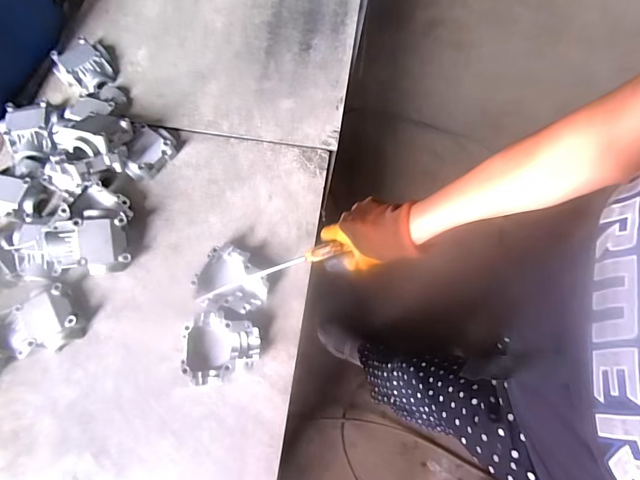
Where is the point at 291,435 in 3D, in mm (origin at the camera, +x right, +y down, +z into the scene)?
(-90, 608, 1111)

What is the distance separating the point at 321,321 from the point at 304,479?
46.5 centimetres

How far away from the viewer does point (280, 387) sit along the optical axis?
71.4 cm

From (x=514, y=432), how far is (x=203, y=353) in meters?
0.543

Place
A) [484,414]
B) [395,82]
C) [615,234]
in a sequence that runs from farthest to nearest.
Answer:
[395,82], [484,414], [615,234]

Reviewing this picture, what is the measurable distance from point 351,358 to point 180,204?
692mm

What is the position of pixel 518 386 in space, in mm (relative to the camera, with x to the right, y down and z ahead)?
(202, 149, 363)

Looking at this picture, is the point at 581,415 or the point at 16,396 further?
the point at 16,396

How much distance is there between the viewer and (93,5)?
1033mm

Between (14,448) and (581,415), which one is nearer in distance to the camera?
(581,415)

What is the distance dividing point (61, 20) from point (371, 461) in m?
1.517

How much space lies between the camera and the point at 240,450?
2.227 feet

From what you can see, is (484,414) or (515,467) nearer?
(515,467)

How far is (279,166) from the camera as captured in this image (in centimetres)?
87.8

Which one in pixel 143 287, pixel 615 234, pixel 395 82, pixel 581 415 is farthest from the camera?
pixel 395 82

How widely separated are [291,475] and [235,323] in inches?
25.77

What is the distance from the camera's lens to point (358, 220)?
0.463m

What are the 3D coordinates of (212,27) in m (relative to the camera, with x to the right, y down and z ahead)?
(-0.309, -0.609, 1.021)

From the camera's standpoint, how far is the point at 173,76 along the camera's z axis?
960 mm

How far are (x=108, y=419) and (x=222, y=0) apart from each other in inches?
43.82

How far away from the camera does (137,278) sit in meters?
0.773

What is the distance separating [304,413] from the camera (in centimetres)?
103.9

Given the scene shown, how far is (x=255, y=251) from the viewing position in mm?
783
